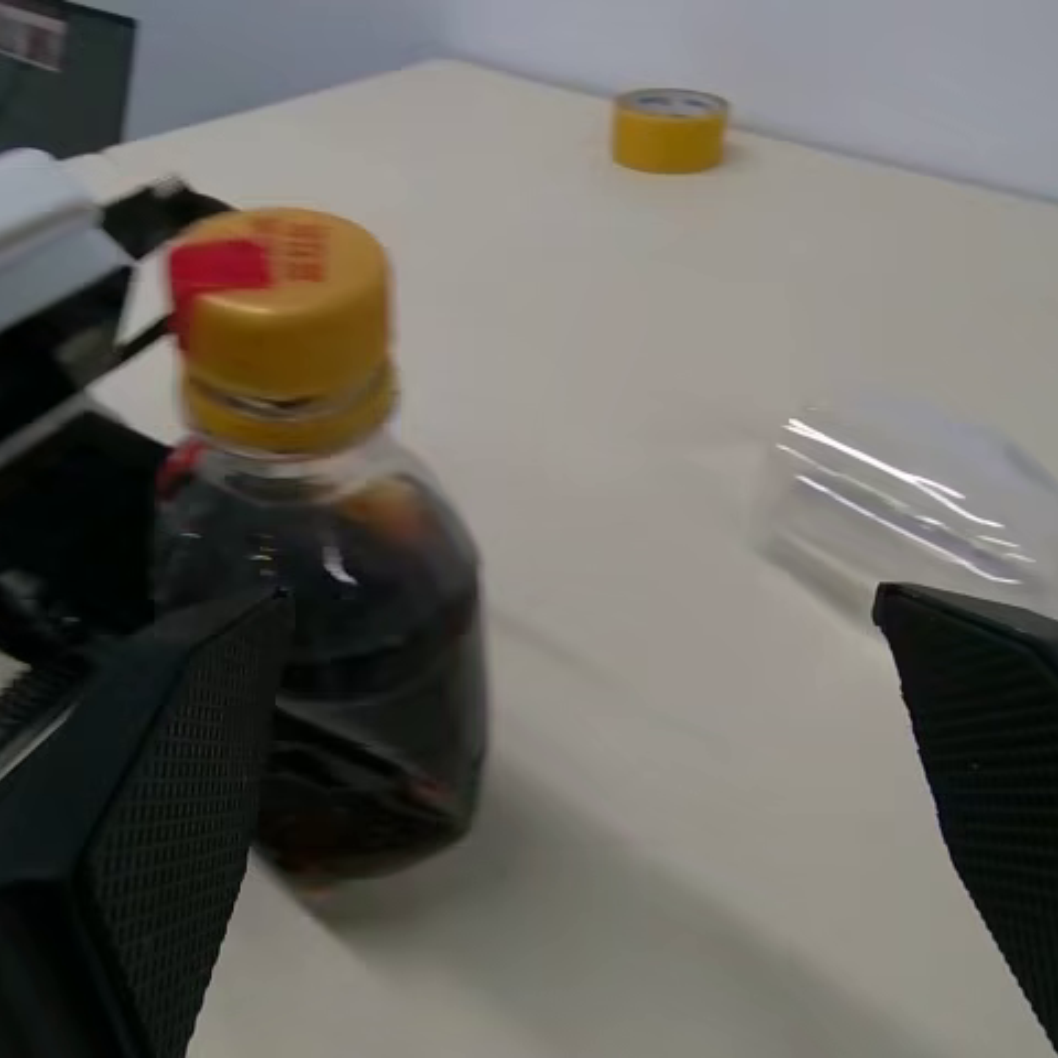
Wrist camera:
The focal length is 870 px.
<question>Before I do anything, I need to know how wide the yellow cap at 278,292 is. Answer in inches. Answer in JSON.</question>
<answer>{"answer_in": 1.2}</answer>
